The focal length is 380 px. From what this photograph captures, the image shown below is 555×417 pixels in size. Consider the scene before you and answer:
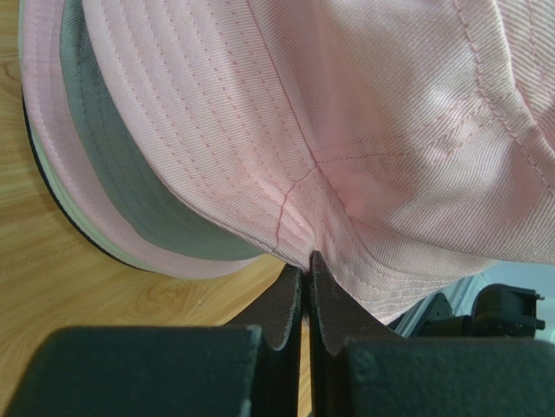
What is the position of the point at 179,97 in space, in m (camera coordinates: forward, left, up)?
(0.131, 0.033, 0.038)

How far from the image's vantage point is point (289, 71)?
125mm

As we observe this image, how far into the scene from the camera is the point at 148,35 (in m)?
0.127

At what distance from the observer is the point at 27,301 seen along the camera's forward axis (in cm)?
25.1

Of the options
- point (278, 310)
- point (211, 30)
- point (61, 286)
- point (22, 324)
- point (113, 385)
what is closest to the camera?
point (113, 385)

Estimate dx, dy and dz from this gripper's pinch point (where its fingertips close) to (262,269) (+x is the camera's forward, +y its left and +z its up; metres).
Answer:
(0.234, 0.026, -0.041)

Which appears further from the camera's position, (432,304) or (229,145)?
(432,304)

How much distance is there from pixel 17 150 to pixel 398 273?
27.7 centimetres

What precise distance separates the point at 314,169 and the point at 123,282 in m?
0.215

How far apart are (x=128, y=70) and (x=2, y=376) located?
0.207m

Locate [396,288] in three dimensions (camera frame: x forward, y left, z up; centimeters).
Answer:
(14.7, -4.8, -3.2)

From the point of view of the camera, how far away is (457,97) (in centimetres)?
9.7

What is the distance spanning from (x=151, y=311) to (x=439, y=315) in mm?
433

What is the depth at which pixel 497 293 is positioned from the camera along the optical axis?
1.450 ft

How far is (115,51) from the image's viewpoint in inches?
5.02

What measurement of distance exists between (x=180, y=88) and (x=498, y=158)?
0.103 m

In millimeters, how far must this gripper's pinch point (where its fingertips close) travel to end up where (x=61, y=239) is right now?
208

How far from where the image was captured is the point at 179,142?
133mm

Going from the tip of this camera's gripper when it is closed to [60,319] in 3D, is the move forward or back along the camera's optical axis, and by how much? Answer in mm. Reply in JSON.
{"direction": "forward", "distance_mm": 109}

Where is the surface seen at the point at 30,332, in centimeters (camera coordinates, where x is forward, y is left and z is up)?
(24.5, 15.4, -7.7)

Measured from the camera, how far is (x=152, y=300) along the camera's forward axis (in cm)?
30.1

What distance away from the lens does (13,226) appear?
26.1 centimetres

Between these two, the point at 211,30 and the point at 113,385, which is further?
the point at 211,30

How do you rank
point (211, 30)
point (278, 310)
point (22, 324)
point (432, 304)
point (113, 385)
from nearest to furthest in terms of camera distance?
point (113, 385)
point (278, 310)
point (211, 30)
point (22, 324)
point (432, 304)

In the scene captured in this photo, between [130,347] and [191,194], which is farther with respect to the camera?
[191,194]

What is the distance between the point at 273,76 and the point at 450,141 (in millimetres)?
62

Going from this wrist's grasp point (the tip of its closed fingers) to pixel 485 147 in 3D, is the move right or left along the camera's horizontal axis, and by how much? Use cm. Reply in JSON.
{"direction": "right", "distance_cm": 4.8}
